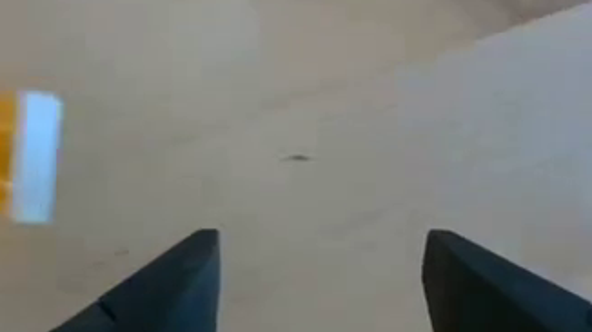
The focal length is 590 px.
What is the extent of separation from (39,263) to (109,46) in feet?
0.170

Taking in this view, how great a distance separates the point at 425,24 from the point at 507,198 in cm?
6.7

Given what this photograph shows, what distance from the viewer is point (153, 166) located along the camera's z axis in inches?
5.52

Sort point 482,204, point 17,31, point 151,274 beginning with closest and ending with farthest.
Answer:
point 151,274, point 17,31, point 482,204

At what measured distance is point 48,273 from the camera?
0.130m

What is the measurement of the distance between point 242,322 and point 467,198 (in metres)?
0.084

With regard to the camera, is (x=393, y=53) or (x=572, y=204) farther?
(x=572, y=204)

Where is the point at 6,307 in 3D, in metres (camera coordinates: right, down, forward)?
(-0.064, 0.031, 0.127)

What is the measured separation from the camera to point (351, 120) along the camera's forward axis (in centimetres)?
16.7

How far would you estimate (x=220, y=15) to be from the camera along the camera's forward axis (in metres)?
0.144

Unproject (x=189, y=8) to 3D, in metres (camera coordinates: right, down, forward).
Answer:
(-0.026, -0.038, 0.140)

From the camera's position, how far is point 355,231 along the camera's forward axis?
172 millimetres

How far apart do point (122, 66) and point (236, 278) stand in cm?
6.2

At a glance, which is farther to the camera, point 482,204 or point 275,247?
point 482,204

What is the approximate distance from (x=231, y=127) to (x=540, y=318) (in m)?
0.093

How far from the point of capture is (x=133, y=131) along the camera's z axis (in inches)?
5.38

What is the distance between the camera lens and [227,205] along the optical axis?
151 millimetres

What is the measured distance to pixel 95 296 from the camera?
136 mm

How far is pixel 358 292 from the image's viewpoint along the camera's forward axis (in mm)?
175

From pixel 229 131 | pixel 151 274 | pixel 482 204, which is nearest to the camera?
pixel 151 274

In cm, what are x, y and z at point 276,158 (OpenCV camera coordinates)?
(-0.5, -0.2, 15.7)

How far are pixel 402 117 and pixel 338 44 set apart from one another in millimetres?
30

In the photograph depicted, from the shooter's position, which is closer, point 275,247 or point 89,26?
point 89,26
